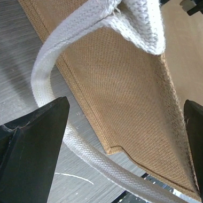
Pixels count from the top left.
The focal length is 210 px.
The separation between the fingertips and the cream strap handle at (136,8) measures 7.4 cm.
